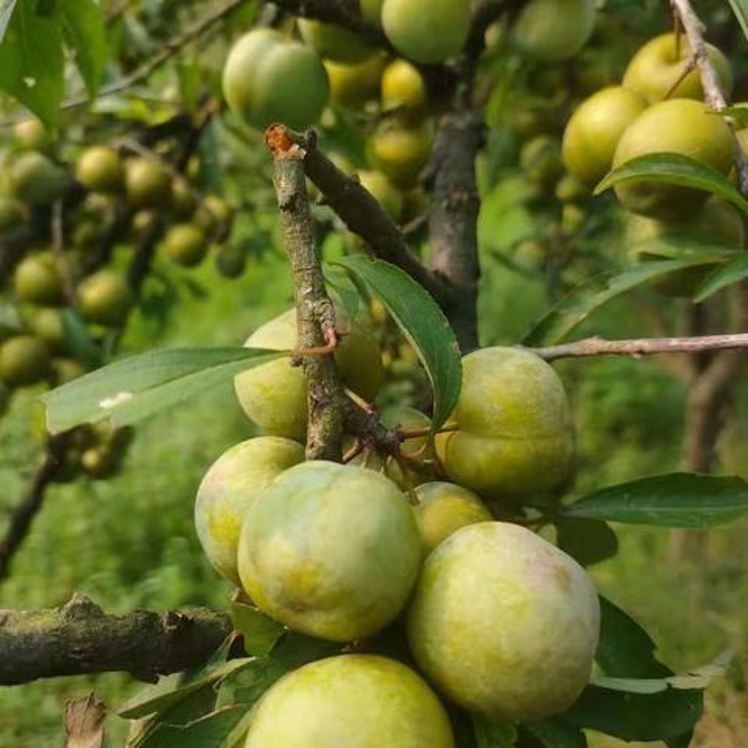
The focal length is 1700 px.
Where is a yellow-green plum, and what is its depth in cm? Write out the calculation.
Location: (504, 622)
Opposite edges: (448, 539), (564, 709)
Size in the image = √((564 - 448)² + (709 - 539)²) = 206 px
Actual size ≈ 4.7 cm
Distance = focal length × actual size / size in the image = 1700 × 4.7 / 206 = 38.8 cm
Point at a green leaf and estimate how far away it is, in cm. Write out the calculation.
Location: (148, 385)
Opposite edges: (49, 413), (282, 354)
Size in the image = √((282 - 49)² + (413 - 354)²) = 240 px
Actual size ≈ 5.9 cm
Distance = focal length × actual size / size in the image = 1700 × 5.9 / 240 = 41.8 cm
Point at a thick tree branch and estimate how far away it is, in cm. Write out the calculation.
Location: (307, 299)
Opposite edges: (279, 125), (332, 458)
Size in the image = √((332 - 279)² + (458 - 125)²) = 337 px
Actual size ≈ 8.3 cm
Distance = focal length × actual size / size in the image = 1700 × 8.3 / 337 = 41.9 cm
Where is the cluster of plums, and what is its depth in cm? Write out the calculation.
Location: (404, 552)
Opposite edges: (267, 324), (507, 717)
Size in the image = √((507 - 267)² + (717 - 324)²) = 460 px
Actual size ≈ 10.5 cm
Distance = focal length × actual size / size in the image = 1700 × 10.5 / 460 = 38.8 cm
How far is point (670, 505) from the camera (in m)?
0.464
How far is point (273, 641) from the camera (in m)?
0.417
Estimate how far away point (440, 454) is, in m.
0.454
